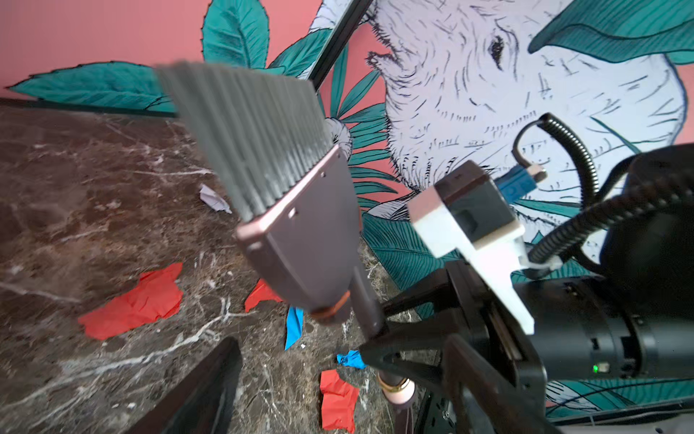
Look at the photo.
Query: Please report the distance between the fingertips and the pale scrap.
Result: 40.9 cm
